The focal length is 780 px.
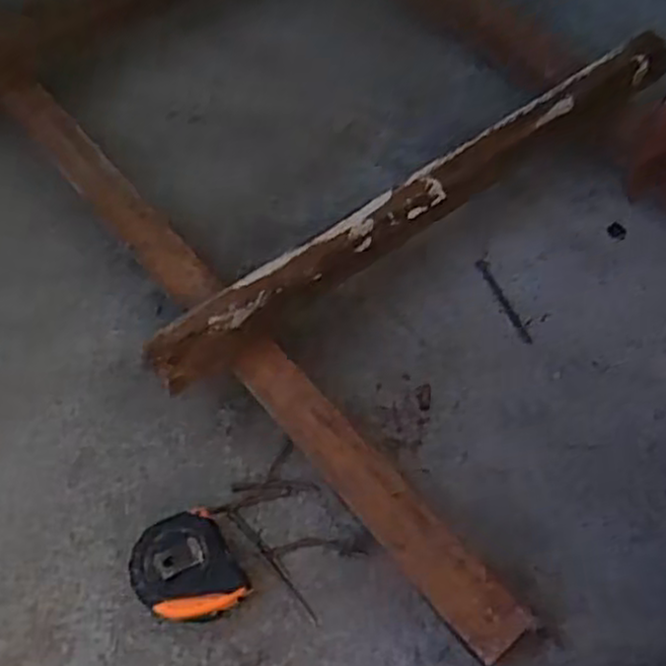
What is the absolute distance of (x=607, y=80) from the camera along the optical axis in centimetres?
81.4

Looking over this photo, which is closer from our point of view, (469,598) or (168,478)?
(469,598)

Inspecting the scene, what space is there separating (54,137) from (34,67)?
85mm

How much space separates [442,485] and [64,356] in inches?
15.02

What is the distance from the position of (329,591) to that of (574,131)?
20.54 inches

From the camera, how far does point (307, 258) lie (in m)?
0.707

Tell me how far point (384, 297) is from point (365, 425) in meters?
0.133

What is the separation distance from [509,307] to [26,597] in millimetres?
508

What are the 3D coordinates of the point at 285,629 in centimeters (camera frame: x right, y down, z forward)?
(-3.8, 23.8, 63.0)

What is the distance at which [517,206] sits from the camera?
0.801 meters

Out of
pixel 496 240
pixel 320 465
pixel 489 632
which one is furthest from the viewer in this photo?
pixel 496 240

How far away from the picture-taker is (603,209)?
32.33 inches

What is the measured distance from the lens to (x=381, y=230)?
28.44 inches

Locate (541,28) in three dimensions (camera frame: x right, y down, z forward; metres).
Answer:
(0.261, -0.382, 0.969)

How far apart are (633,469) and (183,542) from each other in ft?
1.277

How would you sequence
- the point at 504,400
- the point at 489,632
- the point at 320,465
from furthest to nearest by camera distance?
1. the point at 504,400
2. the point at 320,465
3. the point at 489,632

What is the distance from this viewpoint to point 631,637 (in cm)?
61.6

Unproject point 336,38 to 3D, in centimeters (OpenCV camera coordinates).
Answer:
(0.5, -35.0, 91.9)

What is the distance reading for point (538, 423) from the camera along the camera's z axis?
70.1 cm

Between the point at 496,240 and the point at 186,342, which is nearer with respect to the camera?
the point at 186,342

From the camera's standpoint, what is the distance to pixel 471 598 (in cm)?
59.2

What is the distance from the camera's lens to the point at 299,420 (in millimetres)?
662

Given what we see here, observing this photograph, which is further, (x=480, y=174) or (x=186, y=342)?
(x=480, y=174)
